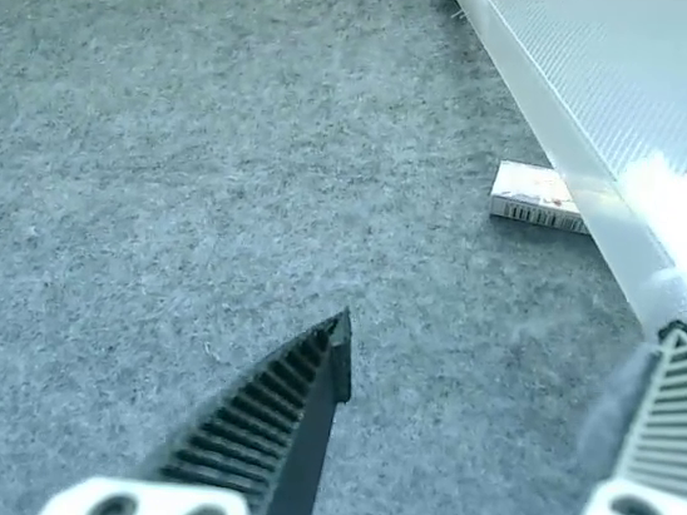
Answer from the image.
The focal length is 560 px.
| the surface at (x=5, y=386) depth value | 22.0 cm |
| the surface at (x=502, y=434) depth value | 18.3 cm |
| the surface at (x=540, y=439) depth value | 18.0 cm |
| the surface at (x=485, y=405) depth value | 18.7 cm |
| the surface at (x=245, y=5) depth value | 29.0 cm |
